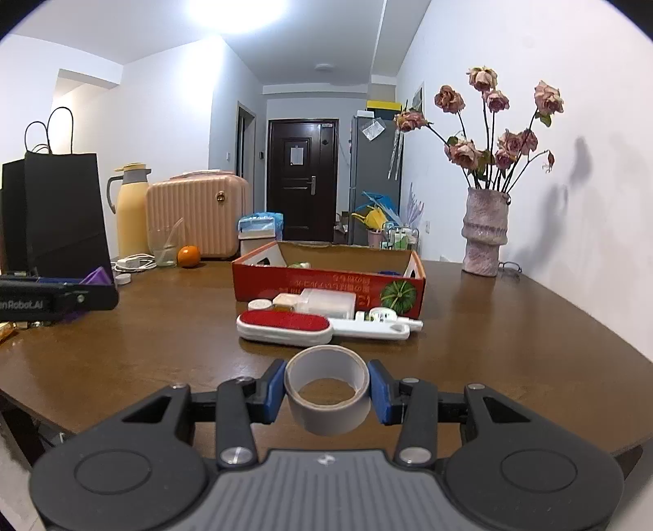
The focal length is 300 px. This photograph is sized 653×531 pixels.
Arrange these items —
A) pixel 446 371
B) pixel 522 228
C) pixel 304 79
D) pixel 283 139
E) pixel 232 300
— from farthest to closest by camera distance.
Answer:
pixel 283 139 > pixel 304 79 > pixel 522 228 > pixel 232 300 > pixel 446 371

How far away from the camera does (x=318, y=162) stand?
4.700 metres

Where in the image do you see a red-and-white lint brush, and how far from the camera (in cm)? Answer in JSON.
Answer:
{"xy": [283, 324], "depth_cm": 38.9}

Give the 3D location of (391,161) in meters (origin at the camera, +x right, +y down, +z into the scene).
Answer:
(0.685, -1.451, 3.043)

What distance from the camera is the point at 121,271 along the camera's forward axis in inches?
26.99

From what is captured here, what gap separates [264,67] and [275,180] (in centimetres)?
197.8

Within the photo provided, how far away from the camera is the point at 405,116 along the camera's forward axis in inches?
23.45

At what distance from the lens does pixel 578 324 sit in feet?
1.523

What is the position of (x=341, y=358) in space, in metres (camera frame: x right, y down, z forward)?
(0.006, 0.031, 0.146)

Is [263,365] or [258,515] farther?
[263,365]

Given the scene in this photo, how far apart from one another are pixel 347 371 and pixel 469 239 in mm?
760

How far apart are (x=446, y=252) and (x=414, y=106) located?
4.863ft

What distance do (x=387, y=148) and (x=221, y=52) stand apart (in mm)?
2173

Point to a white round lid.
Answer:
(260, 304)

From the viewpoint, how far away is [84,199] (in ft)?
1.586

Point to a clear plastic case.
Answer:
(327, 302)

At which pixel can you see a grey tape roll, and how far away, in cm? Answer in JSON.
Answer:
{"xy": [328, 394], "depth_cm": 30.0}

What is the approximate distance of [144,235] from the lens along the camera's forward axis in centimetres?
80.1

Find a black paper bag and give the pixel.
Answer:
(52, 212)

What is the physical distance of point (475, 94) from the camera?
1.087 meters

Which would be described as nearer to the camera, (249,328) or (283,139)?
(249,328)

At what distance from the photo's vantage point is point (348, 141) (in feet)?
14.910
